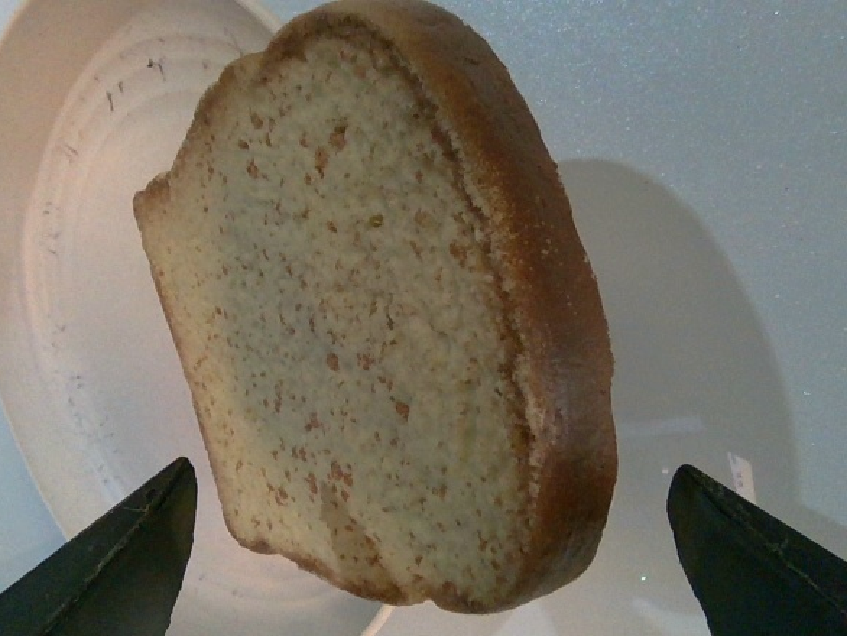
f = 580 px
The lateral shift required before the jaws line up with the bread located at (386, 317) is 0.8 cm to the left.
In camera coordinates, the bread located at (386, 317) has a depth of 8.9 cm.
